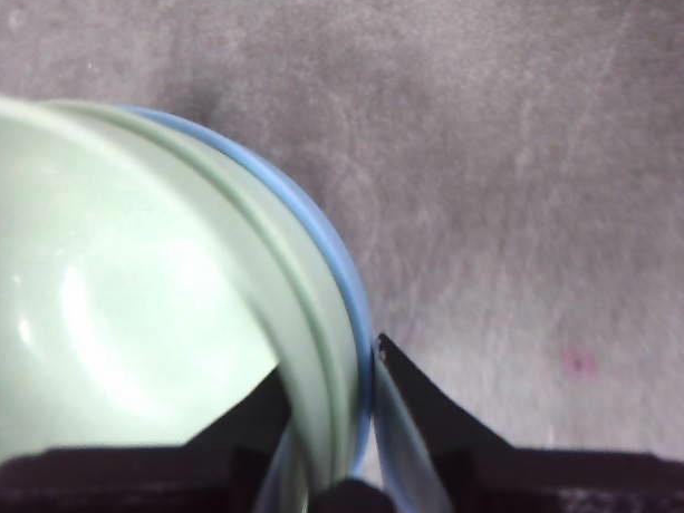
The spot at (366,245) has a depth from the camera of 7.3 inches.
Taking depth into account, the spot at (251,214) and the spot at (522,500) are 2.9 inches apart.
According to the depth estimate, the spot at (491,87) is 6.9 inches from the camera.
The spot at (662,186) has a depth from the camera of 6.3 inches.
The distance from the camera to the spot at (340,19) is 7.5 inches.
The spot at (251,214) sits 4.2 inches from the camera.
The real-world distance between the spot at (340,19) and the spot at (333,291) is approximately 4.7 inches.
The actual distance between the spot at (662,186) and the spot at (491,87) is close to 2.5 inches.
